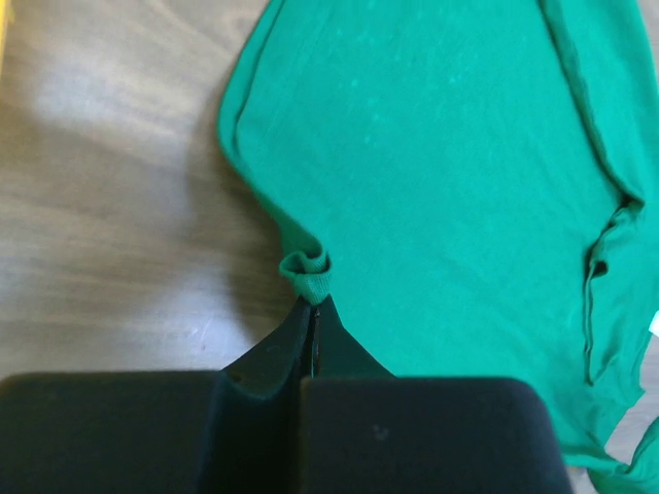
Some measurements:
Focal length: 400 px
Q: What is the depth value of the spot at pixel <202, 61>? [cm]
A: About 15.9 cm from the camera.
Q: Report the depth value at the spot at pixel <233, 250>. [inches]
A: Somewhere near 7.2 in.
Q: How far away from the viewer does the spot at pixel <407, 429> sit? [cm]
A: Depth: 3.1 cm.
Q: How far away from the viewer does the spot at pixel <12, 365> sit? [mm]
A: I'd say 144 mm.
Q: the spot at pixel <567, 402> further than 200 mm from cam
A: Yep.
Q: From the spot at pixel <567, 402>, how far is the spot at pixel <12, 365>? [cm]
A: 46.7 cm or so.
